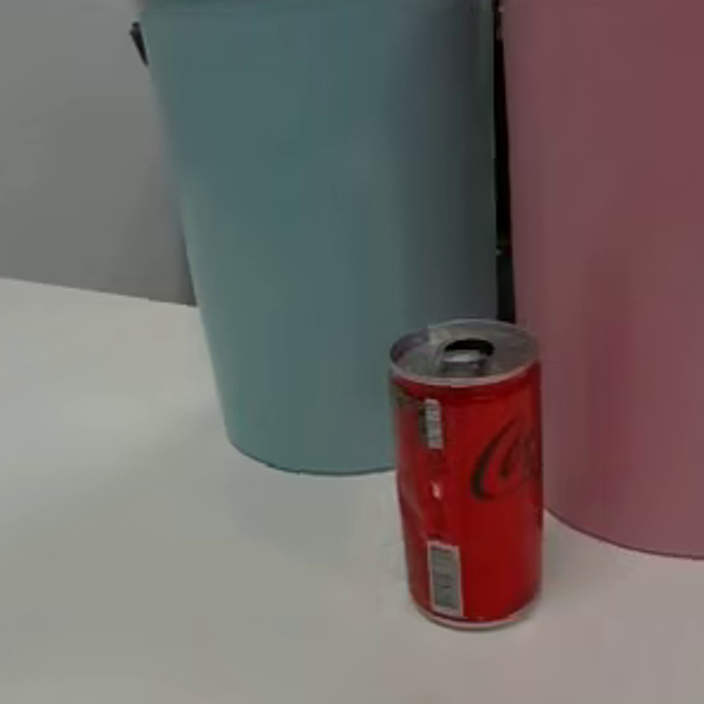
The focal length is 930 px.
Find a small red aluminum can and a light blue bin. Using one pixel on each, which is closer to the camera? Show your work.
Small red aluminum can: at (471, 478), depth: about 31.1 cm
Light blue bin: at (329, 168), depth: about 37.8 cm
Comparison: 31.1 < 37.8
Answer: small red aluminum can
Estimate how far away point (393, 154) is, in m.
0.381
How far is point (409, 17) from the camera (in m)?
0.357
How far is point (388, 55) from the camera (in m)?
0.360
